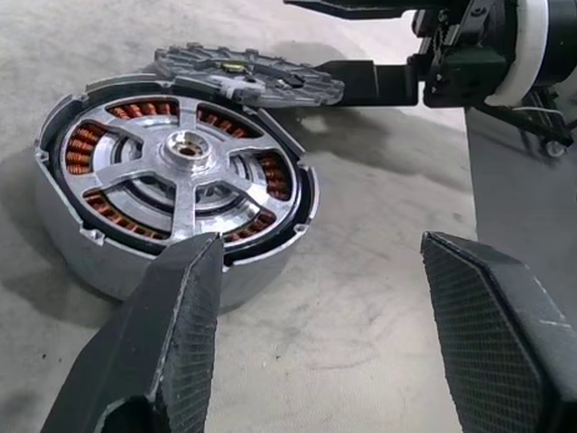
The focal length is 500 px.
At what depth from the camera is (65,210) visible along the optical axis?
12.7cm

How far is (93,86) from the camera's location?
165 mm

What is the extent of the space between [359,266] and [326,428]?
0.067 metres

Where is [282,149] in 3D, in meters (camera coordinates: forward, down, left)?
(0.181, -0.025, 0.002)

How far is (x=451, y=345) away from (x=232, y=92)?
130 millimetres

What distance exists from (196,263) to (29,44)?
0.592 ft

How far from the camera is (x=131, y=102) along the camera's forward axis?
17.4cm

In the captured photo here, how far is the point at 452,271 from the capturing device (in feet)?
0.296

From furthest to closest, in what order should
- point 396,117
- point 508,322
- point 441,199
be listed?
point 396,117
point 441,199
point 508,322

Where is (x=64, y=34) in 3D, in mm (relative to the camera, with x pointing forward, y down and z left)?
(227, -86, 105)

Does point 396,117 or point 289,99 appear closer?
point 289,99

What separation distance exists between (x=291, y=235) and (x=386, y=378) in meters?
0.055

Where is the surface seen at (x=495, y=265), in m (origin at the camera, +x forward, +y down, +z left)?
(0.079, 0.008, -0.033)

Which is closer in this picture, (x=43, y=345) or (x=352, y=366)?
(x=43, y=345)

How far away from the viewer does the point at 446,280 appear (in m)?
0.094

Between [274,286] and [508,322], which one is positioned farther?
[274,286]

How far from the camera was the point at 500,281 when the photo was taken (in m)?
0.075

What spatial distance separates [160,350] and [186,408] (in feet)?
0.042

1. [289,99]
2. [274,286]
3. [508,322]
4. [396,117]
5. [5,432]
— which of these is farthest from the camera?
[396,117]

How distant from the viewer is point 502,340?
0.069 meters

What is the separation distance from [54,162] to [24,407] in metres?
0.066

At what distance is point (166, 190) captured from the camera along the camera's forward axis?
150 mm

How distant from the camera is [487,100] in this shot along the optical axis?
0.818 feet
